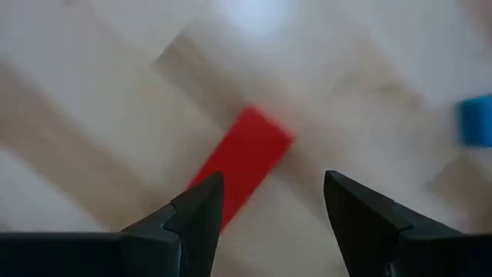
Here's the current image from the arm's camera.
Is the blue block @ <475, 107> rightward of where the gripper currently is?
yep
The gripper tips — how far from the red block @ <251, 148>? Use a full sentence.
Measured from the fingertips, the red block @ <251, 148> is 0.9 inches away.
How far past the fingertips, in the pointing direction, is the blue block @ <475, 107>? Use a full sentence.
The forward distance from the fingertips along the gripper's pointing direction to the blue block @ <475, 107> is 1.1 inches.
